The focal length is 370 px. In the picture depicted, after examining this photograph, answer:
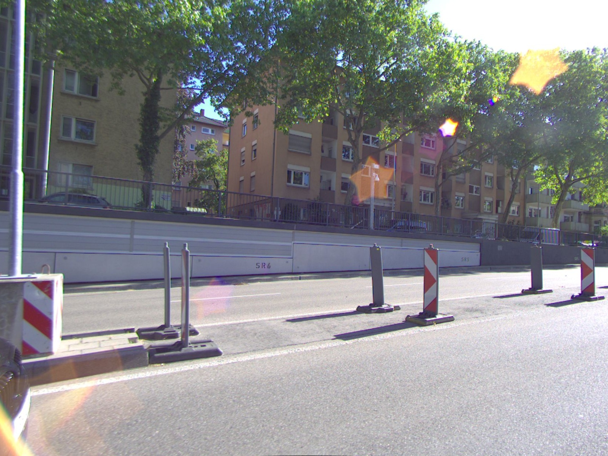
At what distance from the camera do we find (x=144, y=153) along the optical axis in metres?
20.1

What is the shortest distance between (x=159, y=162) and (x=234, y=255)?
48.4 feet

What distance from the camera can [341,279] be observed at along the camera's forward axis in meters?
13.3

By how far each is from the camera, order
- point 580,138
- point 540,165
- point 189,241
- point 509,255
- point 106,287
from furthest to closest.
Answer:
point 540,165 → point 580,138 → point 509,255 → point 189,241 → point 106,287

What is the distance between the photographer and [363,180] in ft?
113

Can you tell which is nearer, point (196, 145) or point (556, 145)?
point (556, 145)

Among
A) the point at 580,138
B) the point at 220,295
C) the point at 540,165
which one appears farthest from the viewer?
the point at 540,165

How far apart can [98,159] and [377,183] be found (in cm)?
2279

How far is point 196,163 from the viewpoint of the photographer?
51.6 m

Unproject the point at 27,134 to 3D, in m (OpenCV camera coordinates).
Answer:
(-18.96, -6.14, 26.02)

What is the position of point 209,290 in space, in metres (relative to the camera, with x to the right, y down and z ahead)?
(-2.66, 1.67, 10.54)

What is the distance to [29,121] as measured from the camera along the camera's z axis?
22050 millimetres

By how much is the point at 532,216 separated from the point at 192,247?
45.2m

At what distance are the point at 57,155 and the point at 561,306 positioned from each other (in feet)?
85.3

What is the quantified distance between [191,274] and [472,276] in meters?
10.5

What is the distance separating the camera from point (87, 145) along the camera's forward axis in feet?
77.7

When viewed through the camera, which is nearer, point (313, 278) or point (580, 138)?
point (313, 278)

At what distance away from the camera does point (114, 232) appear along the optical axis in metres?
12.1

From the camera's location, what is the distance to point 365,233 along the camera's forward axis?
17.1m

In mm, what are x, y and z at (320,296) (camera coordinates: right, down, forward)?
(383, 1563, 8837)

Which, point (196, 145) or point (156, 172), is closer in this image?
point (156, 172)

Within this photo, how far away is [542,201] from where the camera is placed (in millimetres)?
46635

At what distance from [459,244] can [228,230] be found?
13047mm
